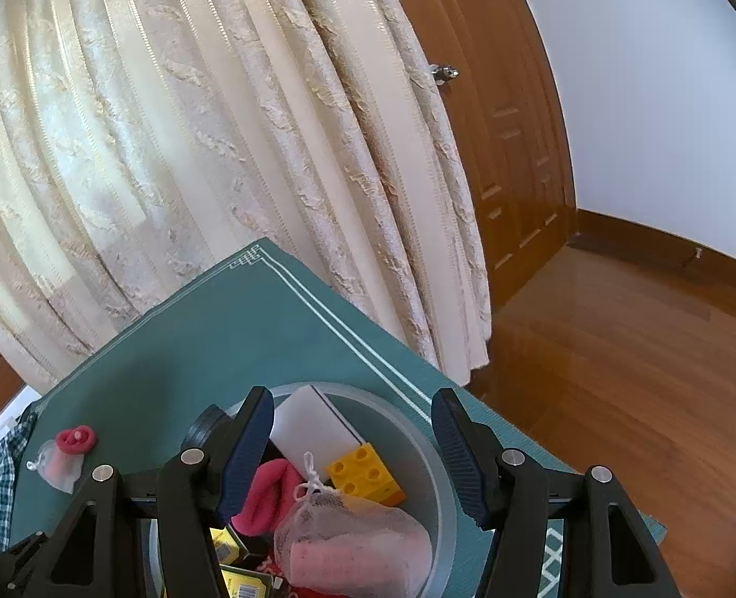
How much more depth does the point at column 326, row 165 have than the point at column 196, row 462? [mm] Answer in JSON.
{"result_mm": 558}

Tell me the distance from the viewpoint to the point at column 618, row 216. [mm] Answer in JSON.
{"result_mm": 1216}

camera to the point at column 243, row 213 distance pls
[mm] Answer in JSON.
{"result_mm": 646}

What distance is the point at column 501, row 89 from the camera at? [mm] Answer in JSON.
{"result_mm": 967}

How far is the point at column 420, row 332 beyond the point at column 209, row 84 as seen from the camera? [mm] Answer in JSON.
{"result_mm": 363}

Tell me how far it is between the point at column 196, row 462 and the point at column 243, row 213. [mm] Answer in JSON.
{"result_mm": 662}

